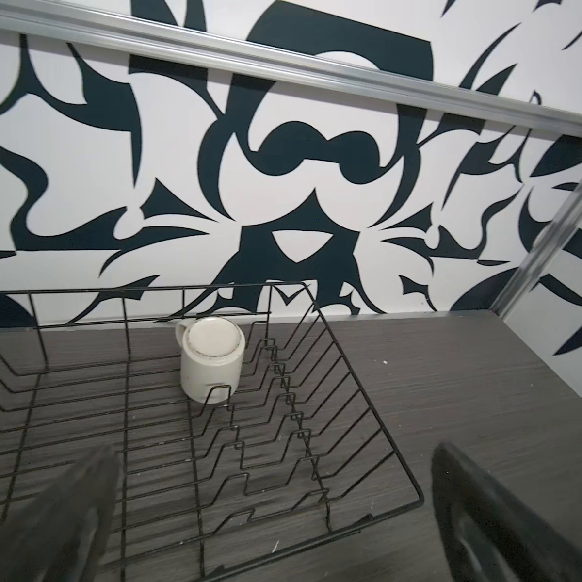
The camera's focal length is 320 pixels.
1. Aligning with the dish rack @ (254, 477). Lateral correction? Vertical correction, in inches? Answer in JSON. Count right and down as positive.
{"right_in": -0.7, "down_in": 12.1}
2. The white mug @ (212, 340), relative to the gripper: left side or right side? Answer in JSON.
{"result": "left"}
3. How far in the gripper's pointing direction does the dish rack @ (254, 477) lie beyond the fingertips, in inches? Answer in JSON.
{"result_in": 7.8}
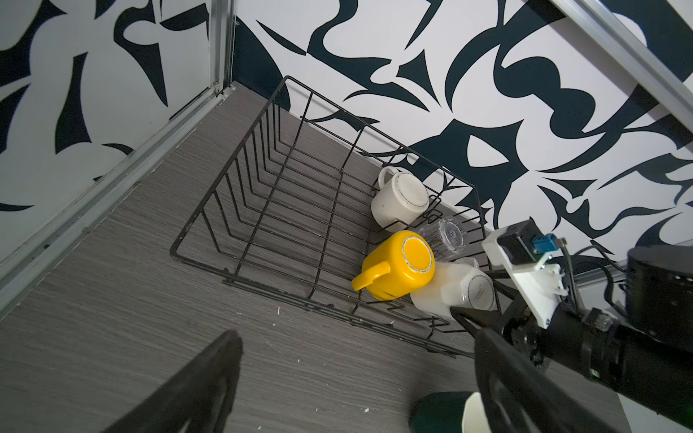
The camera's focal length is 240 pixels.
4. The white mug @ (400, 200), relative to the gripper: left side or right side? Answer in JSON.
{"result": "right"}
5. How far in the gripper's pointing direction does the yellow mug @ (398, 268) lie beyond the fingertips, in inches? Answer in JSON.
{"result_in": 7.5}
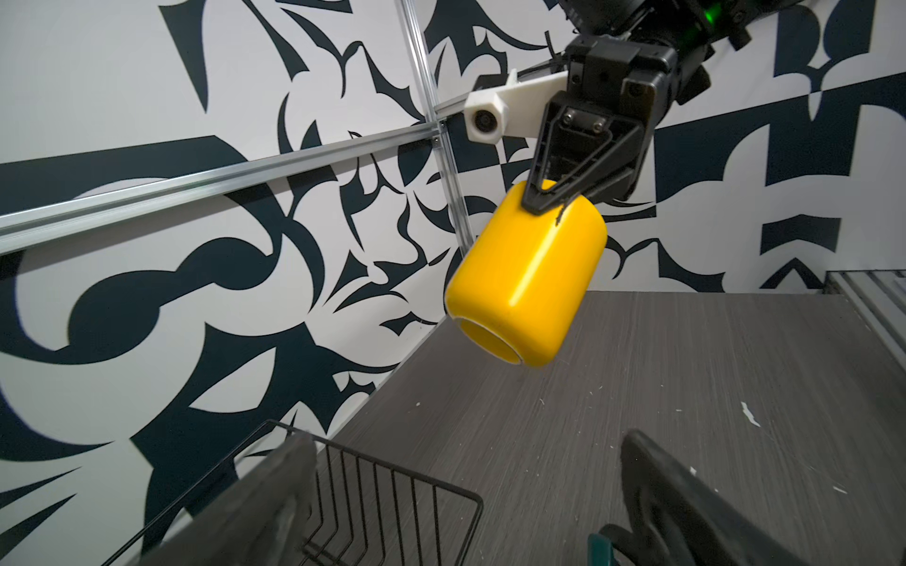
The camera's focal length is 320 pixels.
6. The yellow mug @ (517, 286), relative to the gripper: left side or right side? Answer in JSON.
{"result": "right"}
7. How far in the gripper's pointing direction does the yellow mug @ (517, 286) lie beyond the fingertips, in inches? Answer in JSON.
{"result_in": 3.9}
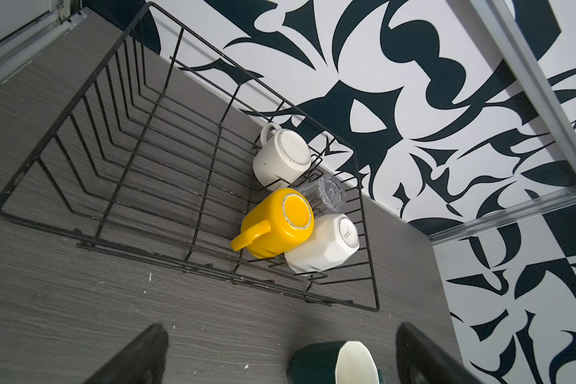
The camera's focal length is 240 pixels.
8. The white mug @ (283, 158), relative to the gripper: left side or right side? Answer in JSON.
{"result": "right"}
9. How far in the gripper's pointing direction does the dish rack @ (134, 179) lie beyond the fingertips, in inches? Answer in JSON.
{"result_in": 9.9}
